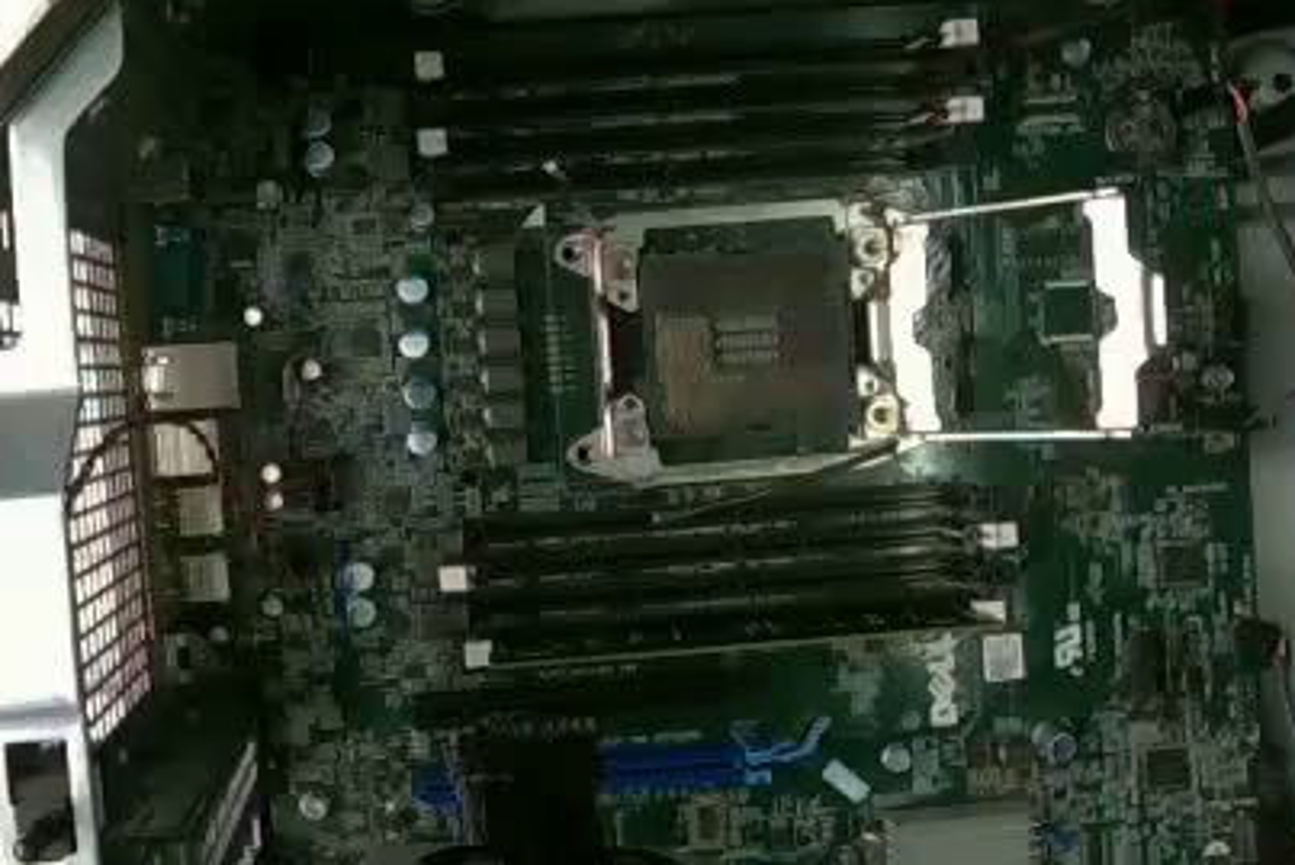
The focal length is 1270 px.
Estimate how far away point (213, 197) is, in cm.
35.0
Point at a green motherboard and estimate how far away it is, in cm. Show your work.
Pixel: (866, 615)
Edges: (675, 23), (706, 852)
Size in pixels = √((706 − 675)² + (852 − 23)²) = 830 px
True size ≈ 23.2 cm
Depth = focal length × true size ÷ size in pixels = 1270 × 23.2 ÷ 830 = 35.5 cm
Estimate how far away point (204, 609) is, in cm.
34.4
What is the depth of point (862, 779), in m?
0.357
